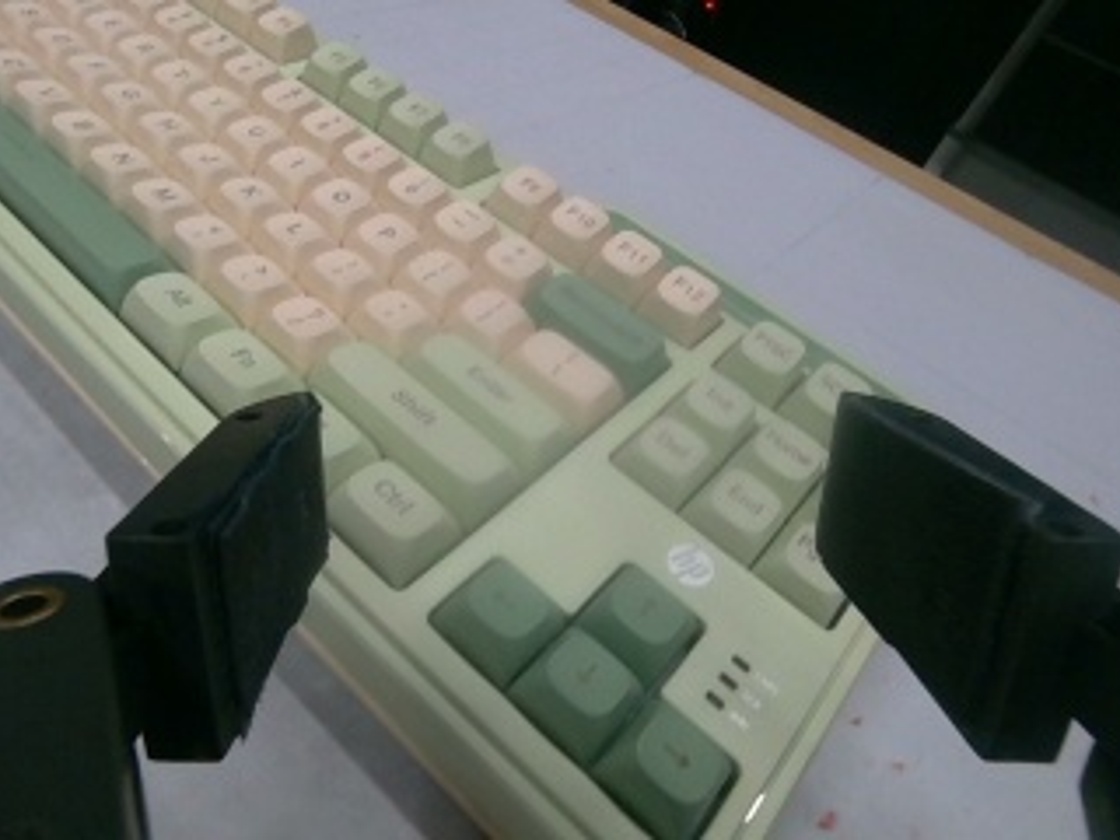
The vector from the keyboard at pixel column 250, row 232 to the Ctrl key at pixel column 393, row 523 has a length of 3.8 in.
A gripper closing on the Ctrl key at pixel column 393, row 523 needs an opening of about 0.9 in.
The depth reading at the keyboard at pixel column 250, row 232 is 7.7 in.
